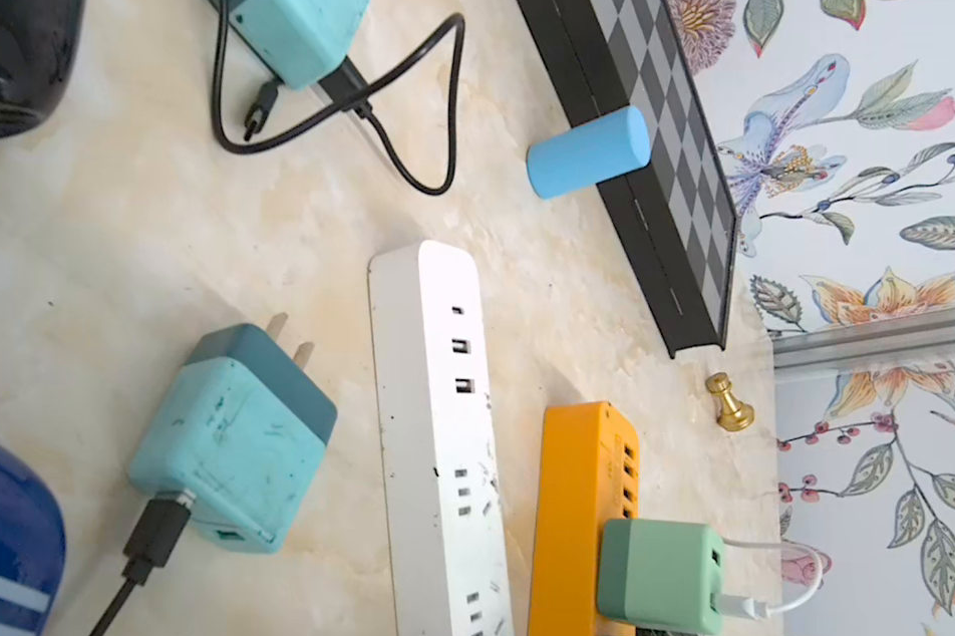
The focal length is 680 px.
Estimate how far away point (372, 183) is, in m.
0.268
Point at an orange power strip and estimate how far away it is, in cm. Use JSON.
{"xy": [591, 485], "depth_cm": 31.9}
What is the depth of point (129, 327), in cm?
17.9
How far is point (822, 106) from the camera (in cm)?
60.0
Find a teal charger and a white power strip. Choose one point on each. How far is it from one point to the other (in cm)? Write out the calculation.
Teal charger: pixel (243, 421), depth ~ 17.1 cm
White power strip: pixel (423, 284), depth ~ 24.1 cm
Offset in the image plane ~ 6.6 cm
Depth offset = 24.1 - 17.1 = 7.0 cm
Distance = sqrt(offset in the image plane**2 + depth offset**2) = sqrt(6.6**2 + 7.0**2) = 9.6 cm
